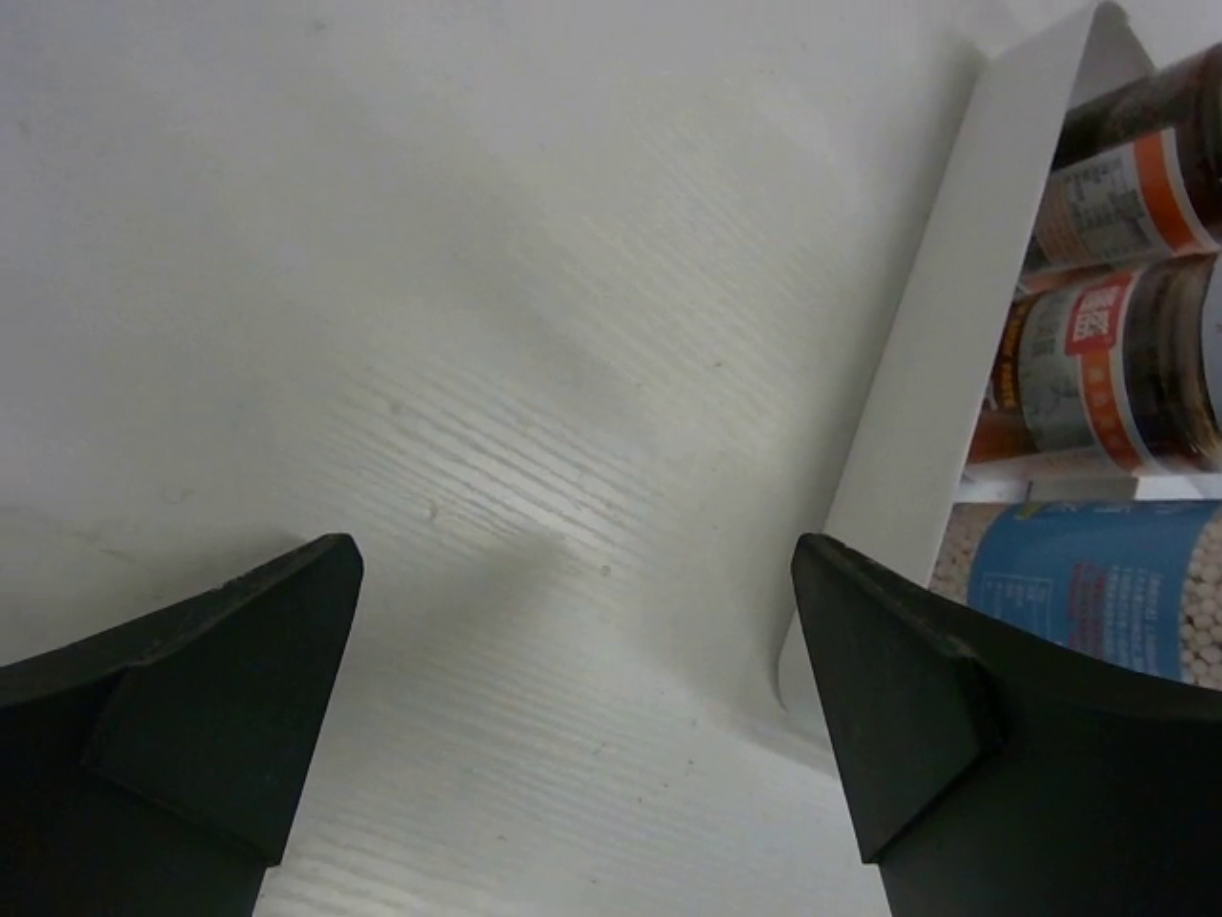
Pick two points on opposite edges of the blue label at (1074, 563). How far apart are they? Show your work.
True size ≈ 4.7 cm
Edges: (983, 543), (1180, 587)
Apparent size = √((1180 − 983)² + (587 − 543)²) = 202 px
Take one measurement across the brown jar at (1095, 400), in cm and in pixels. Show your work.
True size ≈ 5.6 cm
Edges: (1095, 281), (1095, 474)
Apparent size = 474 − 281 = 193 px
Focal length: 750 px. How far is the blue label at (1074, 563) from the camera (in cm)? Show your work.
Distance from the camera = focal length × true size ÷ apparent size = 750 × 4.7 ÷ 202 = 17.5 cm
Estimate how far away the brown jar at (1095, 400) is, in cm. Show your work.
Distance from the camera = focal length × true size ÷ apparent size = 750 × 5.6 ÷ 193 = 21.8 cm
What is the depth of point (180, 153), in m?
0.151
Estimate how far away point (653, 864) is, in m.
0.196
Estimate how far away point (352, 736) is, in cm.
16.1
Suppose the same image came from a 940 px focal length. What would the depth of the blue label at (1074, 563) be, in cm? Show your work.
Distance from the camera = focal length × true size ÷ apparent size = 940 × 4.7 ÷ 202 = 21.9 cm
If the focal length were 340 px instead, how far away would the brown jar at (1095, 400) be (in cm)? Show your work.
Distance from the camera = focal length × true size ÷ apparent size = 340 × 5.6 ÷ 193 = 9.9 cm
